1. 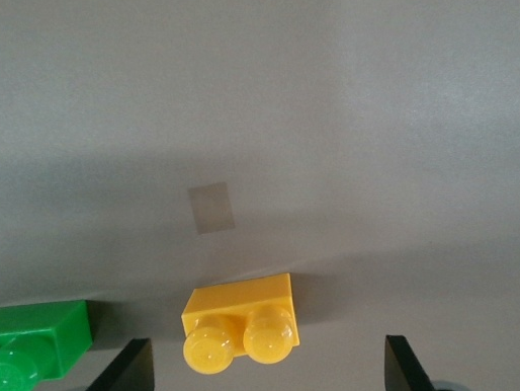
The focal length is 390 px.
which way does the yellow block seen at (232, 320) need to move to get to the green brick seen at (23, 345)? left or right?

left

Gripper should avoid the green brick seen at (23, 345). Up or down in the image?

up

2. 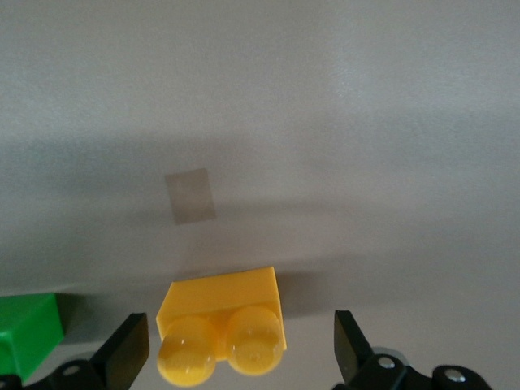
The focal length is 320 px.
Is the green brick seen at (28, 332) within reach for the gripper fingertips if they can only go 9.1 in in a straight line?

Yes.

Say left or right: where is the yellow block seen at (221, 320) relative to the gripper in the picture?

left

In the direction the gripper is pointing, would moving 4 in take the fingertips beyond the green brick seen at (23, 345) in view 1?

Yes.

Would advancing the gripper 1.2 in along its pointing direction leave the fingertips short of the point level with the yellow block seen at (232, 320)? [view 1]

Yes.

